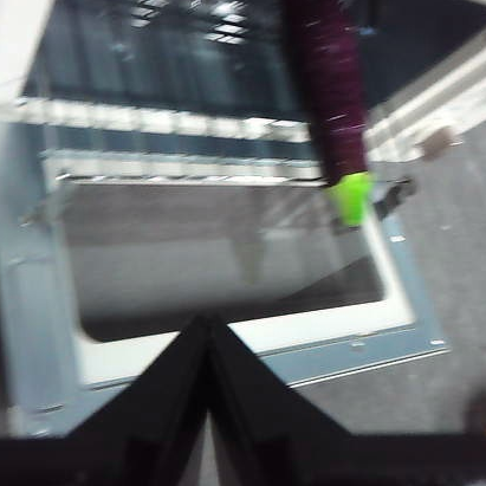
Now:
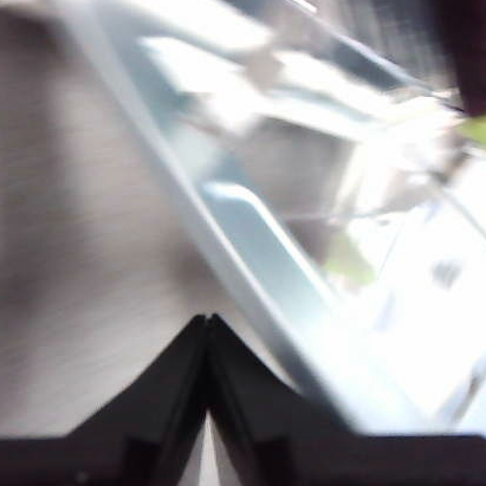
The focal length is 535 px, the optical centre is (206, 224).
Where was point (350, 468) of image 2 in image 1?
on the gripper
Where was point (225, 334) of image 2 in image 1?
on the gripper
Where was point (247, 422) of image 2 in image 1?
on the gripper
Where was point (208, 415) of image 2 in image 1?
on the gripper
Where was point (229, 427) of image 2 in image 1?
on the gripper
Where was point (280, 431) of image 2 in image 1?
on the gripper
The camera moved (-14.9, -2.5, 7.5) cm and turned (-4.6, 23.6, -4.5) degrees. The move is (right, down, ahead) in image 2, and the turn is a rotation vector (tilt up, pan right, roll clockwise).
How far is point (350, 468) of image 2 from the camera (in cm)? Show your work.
In image 1: it moves with the camera, so can't triangulate
Depth ≈ 5.3 cm
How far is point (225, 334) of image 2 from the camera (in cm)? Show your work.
In image 1: it moves with the camera, so can't triangulate
Depth ≈ 11.7 cm
